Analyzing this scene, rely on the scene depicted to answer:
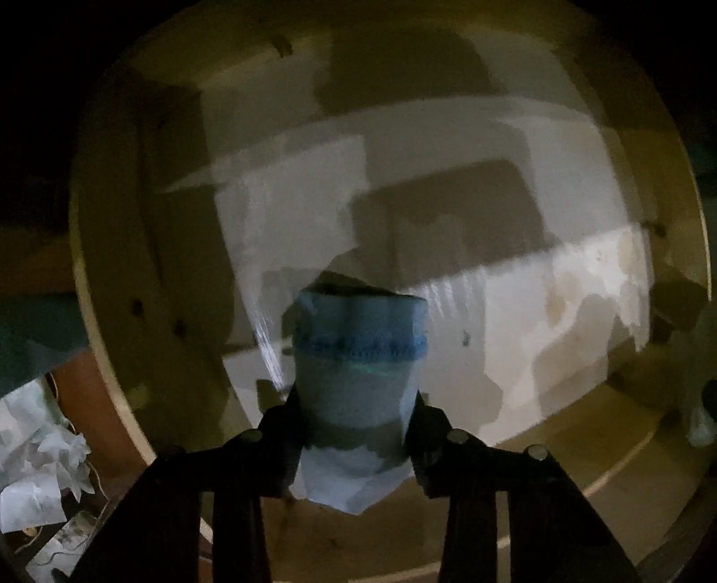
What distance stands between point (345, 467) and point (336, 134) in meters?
0.15

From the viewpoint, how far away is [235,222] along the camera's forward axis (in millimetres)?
126

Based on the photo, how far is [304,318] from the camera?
92 mm

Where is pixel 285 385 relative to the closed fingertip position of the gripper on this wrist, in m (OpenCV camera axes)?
(-0.036, 0.005, 0.008)

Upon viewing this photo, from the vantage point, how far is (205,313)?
130 millimetres

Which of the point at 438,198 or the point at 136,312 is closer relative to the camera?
the point at 136,312

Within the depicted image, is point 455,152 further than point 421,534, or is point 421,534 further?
point 455,152

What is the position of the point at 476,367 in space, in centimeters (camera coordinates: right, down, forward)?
(6.7, 3.2, 13.9)

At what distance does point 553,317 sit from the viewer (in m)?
0.14

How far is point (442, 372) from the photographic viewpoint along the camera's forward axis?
0.457 ft

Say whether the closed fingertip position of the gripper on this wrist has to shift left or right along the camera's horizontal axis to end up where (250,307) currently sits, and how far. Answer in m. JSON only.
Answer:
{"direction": "left", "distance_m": 0.052}

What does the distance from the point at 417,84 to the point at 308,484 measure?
213 mm

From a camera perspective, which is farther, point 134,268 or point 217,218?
point 217,218

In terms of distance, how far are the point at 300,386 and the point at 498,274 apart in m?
0.11

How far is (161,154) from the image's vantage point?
114 millimetres

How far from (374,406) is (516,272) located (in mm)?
109

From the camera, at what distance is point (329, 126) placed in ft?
0.39

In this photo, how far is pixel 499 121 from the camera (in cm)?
12.0

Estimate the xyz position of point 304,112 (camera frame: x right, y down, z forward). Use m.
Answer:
(-0.027, -0.105, 0.118)

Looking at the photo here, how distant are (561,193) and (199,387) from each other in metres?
0.23

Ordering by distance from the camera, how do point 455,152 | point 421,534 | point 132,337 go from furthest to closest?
point 455,152 → point 421,534 → point 132,337

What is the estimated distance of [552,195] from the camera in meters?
0.13

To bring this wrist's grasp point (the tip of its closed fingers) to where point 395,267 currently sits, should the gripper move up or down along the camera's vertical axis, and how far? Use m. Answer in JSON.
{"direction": "up", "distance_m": 0.055}

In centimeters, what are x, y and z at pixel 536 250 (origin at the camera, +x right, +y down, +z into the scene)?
(10.5, -3.3, 13.1)

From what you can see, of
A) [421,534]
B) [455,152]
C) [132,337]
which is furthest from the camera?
[455,152]

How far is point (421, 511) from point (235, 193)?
197 millimetres

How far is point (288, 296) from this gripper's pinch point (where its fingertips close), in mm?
52
